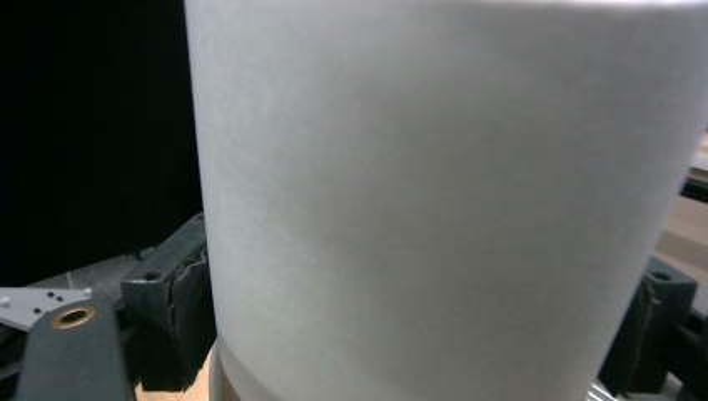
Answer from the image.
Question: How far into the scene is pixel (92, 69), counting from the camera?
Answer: Approximately 1.058 meters.

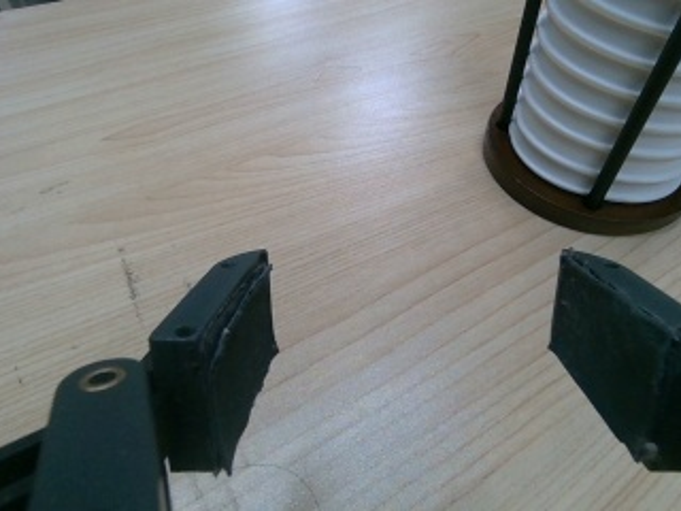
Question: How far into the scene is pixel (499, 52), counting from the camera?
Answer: Approximately 0.311 meters.

